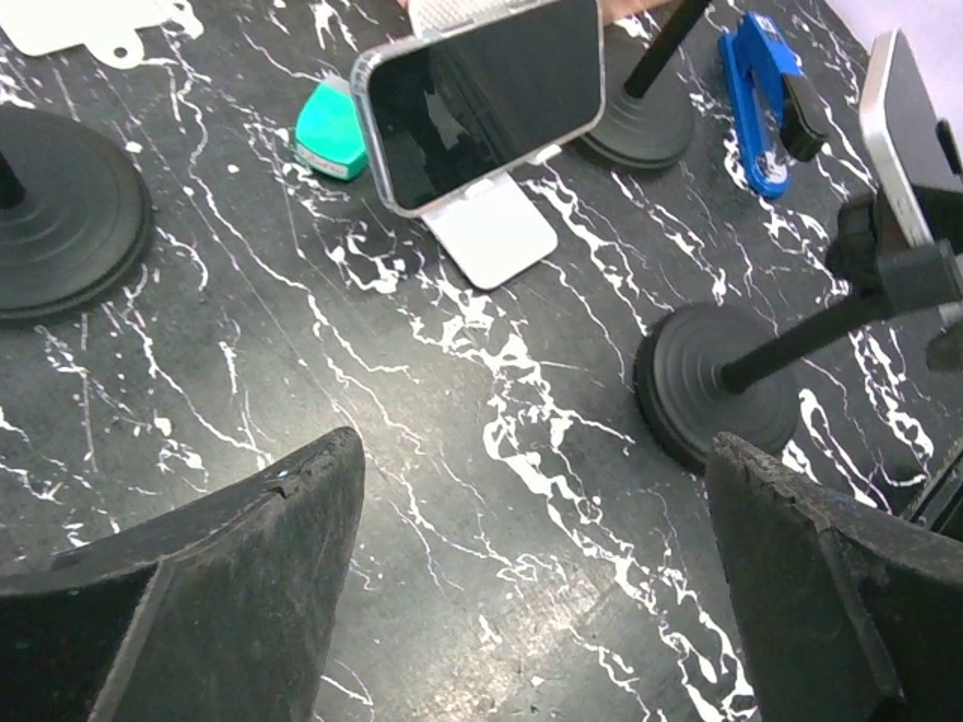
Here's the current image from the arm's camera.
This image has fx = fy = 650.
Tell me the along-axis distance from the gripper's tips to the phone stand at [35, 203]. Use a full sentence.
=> Measured along the approach axis, the fingertips are short of the phone stand at [35, 203] by 17 cm.
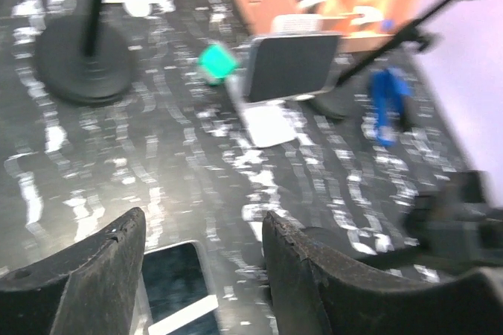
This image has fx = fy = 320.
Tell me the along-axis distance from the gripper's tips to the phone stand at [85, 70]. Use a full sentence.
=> Measured along the approach axis, the fingertips are short of the phone stand at [85, 70] by 23 cm.
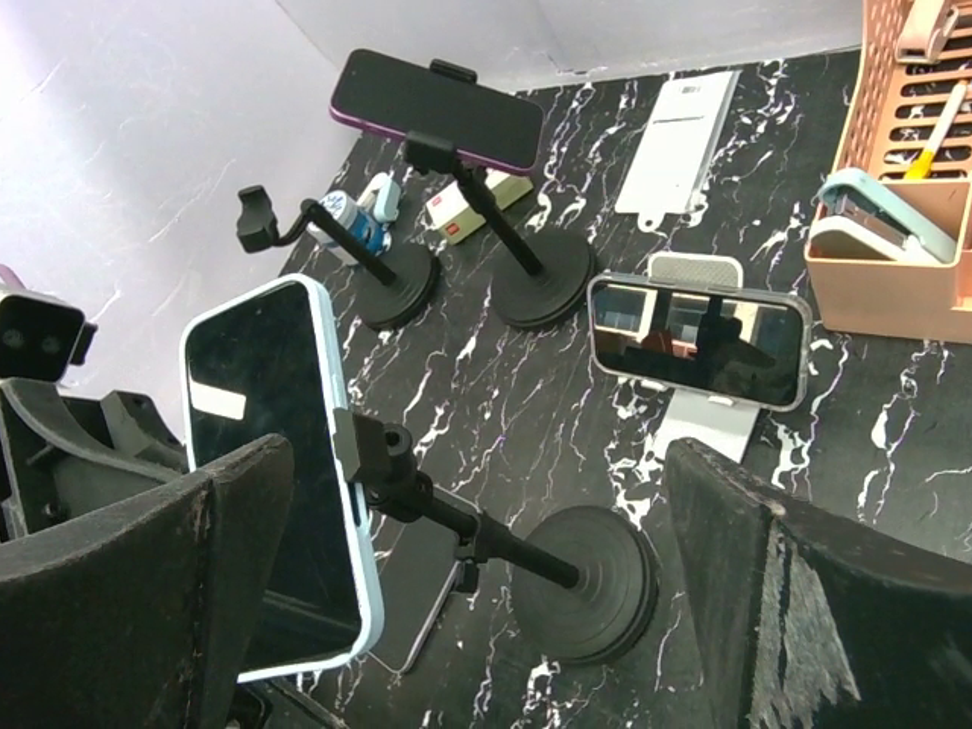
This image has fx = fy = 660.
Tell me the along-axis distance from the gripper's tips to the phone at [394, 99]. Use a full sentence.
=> Measured along the approach axis, the fingertips are short of the phone at [394, 99] by 36 cm.
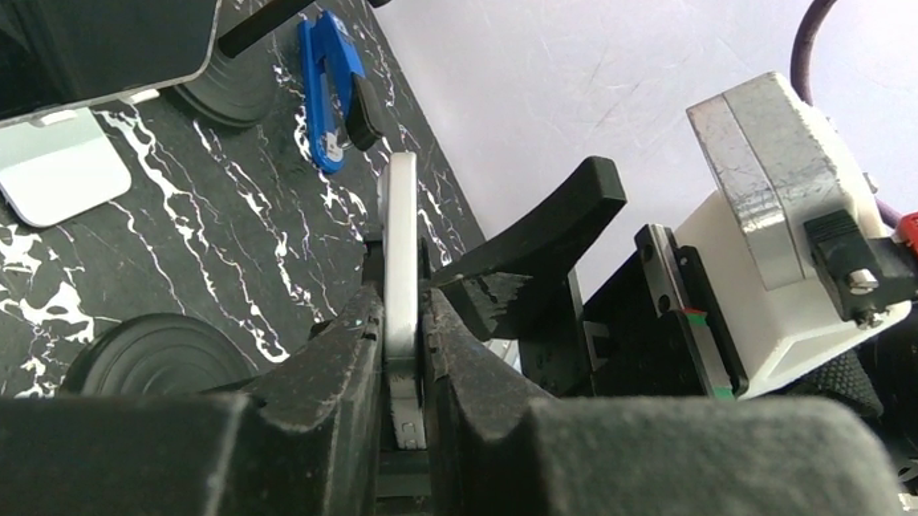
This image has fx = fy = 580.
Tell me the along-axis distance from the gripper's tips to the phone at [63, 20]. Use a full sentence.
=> Measured along the approach axis, the fingertips are short of the phone at [63, 20] by 13 cm.
